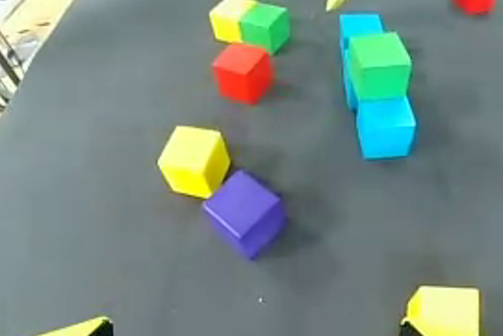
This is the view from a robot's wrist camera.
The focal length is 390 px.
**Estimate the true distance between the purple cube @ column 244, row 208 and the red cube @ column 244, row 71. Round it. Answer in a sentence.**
The straight-line distance between the purple cube @ column 244, row 208 and the red cube @ column 244, row 71 is 11 cm.

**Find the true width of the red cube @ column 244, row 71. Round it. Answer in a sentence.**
For the red cube @ column 244, row 71, the width is 4 cm.

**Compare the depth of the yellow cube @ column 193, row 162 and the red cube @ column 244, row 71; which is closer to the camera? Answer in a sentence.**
Out of the yellow cube @ column 193, row 162 and the red cube @ column 244, row 71, closest to the camera is the yellow cube.

